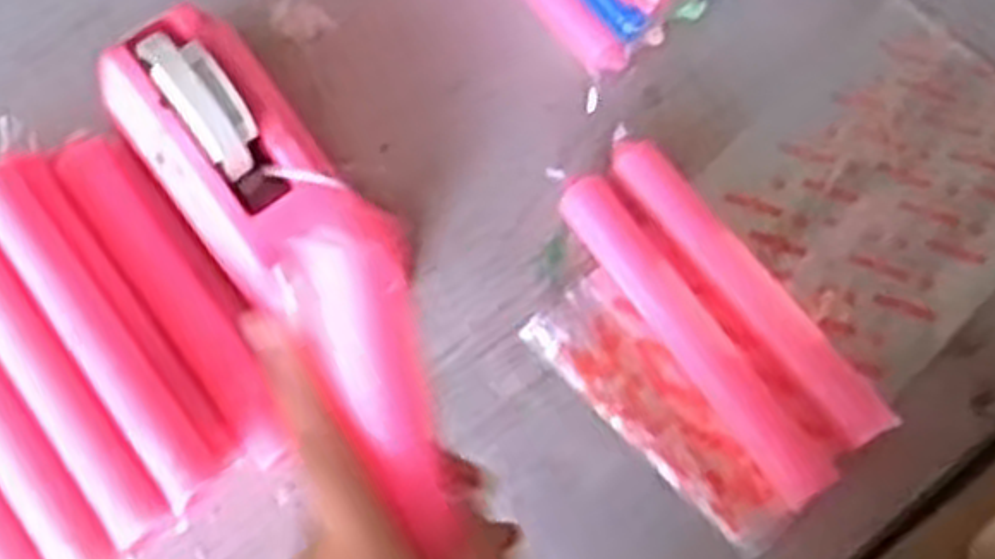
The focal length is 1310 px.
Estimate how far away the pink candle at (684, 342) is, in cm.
67.6
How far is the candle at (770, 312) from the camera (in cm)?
68.5
